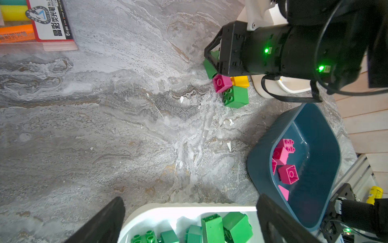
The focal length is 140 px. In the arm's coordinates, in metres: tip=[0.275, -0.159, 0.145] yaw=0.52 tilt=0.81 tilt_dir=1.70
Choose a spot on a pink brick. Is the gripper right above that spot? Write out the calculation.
Pink brick: at (221, 83)
Going straight down, the gripper lands at: (156, 182)
Gap right in the image ≈ 0.116 m
Gap up in the image ≈ 0.174 m
Image right, in the arm's axes = (cos(yaw), sin(yaw)) = (cos(0.52), sin(0.52)) = (0.868, 0.497)
Image up, in the arm's axes = (-sin(yaw), cos(yaw)) = (-0.497, 0.868)
Move = gap right * image right + gap up * image up = 0.116 * (0.868, 0.497) + 0.174 * (-0.497, 0.868) = (0.014, 0.209) m
Target = tip + move = (0.275, -0.159) + (0.014, 0.209) = (0.289, 0.050) m
Length of the move = sqrt(0.014^2 + 0.209^2) = 0.209 m
Lined up (within 0.02 m)? 0.209 >= 0.02, so no
